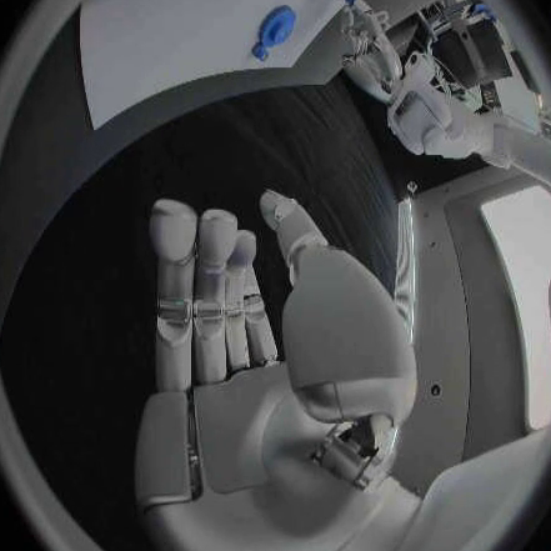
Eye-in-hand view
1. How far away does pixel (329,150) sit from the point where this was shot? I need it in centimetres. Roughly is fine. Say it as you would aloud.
one hundred twelve centimetres
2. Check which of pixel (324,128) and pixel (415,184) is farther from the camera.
pixel (415,184)
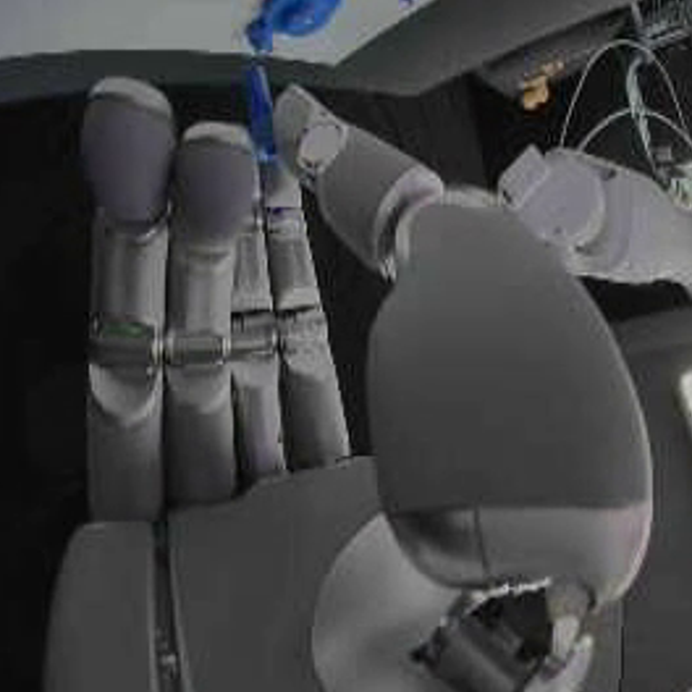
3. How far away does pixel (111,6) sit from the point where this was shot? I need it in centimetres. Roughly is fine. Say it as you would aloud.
thirteen centimetres
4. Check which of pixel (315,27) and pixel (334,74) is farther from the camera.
pixel (334,74)
